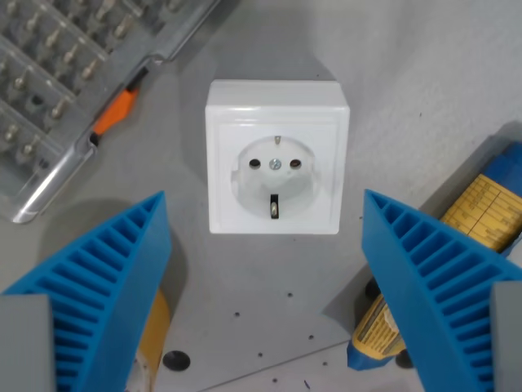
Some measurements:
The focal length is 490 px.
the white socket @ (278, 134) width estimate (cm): 6.0
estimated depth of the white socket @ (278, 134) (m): 0.208
